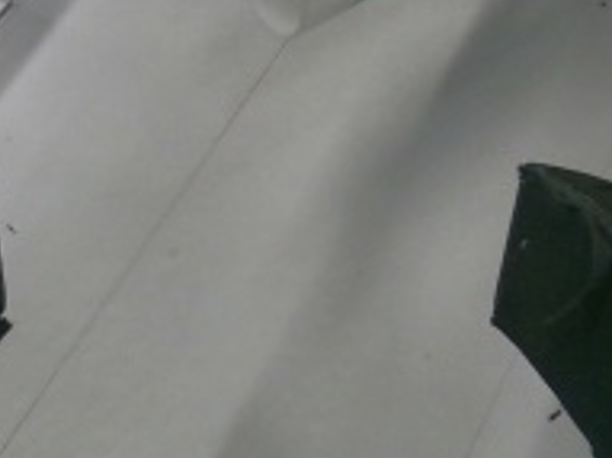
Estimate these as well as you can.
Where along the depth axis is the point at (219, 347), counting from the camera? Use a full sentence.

The depth of the point at (219, 347) is 16.3 cm.

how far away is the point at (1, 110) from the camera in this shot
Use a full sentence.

The image puts the point at (1, 110) at a depth of 20.9 cm.

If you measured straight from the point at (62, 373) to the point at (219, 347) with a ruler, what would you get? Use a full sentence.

The direct distance between the point at (62, 373) and the point at (219, 347) works out to 4.0 cm.

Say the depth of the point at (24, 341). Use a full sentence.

Judging by eye, the point at (24, 341) is 17.0 cm from the camera.

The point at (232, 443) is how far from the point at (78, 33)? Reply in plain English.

Straight-line distance, the point at (78, 33) to the point at (232, 443): 14.4 cm.

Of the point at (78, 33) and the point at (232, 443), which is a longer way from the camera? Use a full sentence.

Between the point at (232, 443) and the point at (78, 33), the one that lies farther from the camera is the point at (78, 33).

